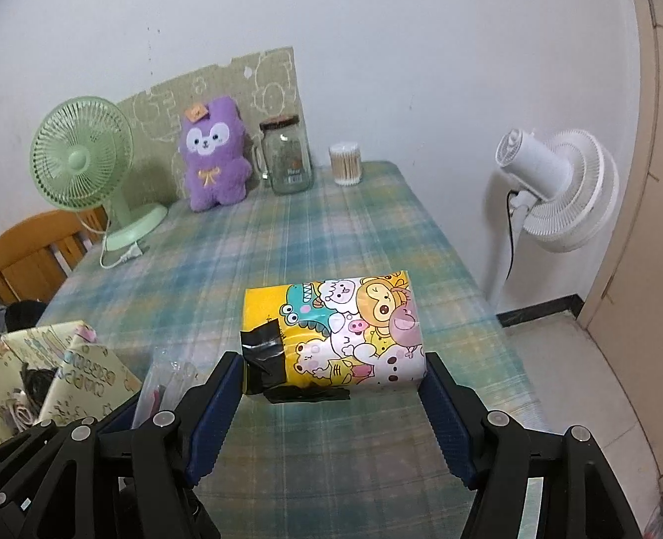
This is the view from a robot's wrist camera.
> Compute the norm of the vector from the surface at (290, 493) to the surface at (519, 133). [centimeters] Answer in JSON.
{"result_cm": 64.7}
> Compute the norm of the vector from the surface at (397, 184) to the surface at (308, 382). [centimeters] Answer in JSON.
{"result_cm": 48.1}
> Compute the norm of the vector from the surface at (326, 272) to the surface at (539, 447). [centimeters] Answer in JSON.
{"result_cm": 30.8}
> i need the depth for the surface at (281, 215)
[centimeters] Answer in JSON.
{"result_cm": 49.1}
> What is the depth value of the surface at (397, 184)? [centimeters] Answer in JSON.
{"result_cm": 52.8}
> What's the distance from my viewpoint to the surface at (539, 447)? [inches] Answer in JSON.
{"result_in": 2.4}
